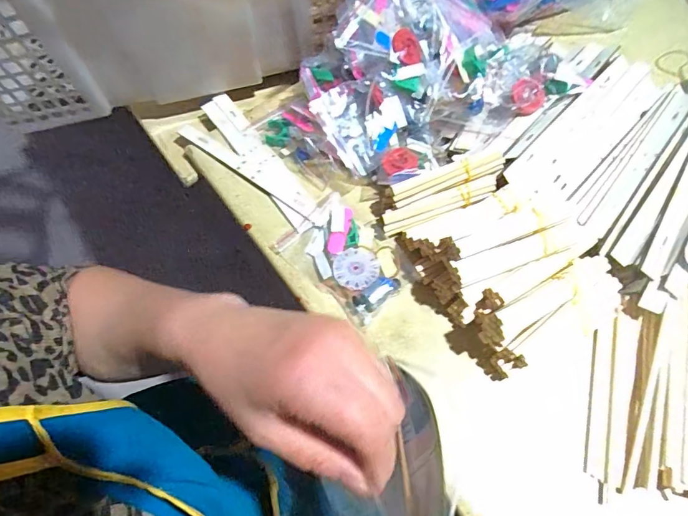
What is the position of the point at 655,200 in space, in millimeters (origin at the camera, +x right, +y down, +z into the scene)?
(261, -48, 368)

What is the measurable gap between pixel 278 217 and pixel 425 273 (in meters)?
0.148

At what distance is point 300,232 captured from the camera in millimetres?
412

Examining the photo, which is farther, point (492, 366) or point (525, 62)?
point (525, 62)

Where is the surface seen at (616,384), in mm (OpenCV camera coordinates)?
(209, 97, 337)

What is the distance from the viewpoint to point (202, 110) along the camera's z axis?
19.30 inches

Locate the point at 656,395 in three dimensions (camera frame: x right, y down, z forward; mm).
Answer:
(228, 100, 321)

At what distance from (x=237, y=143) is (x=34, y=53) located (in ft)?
0.597

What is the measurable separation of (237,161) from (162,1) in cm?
14.6

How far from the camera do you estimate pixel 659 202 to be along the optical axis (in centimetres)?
36.7

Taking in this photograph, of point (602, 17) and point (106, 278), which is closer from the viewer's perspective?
point (106, 278)

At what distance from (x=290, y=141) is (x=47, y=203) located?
0.351 meters

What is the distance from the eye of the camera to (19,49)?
370 mm

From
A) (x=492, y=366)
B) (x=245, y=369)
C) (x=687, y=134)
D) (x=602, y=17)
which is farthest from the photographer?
(x=602, y=17)

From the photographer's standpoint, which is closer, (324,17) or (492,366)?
(492,366)

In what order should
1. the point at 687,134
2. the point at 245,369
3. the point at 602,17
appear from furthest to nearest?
1. the point at 602,17
2. the point at 687,134
3. the point at 245,369

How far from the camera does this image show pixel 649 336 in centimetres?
34.1

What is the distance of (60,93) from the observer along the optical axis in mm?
428

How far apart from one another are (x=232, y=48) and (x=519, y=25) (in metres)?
0.331

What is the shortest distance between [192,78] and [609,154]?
41.4 cm

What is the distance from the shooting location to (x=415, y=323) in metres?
0.371

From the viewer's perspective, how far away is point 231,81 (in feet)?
1.566

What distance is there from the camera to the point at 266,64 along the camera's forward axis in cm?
47.6
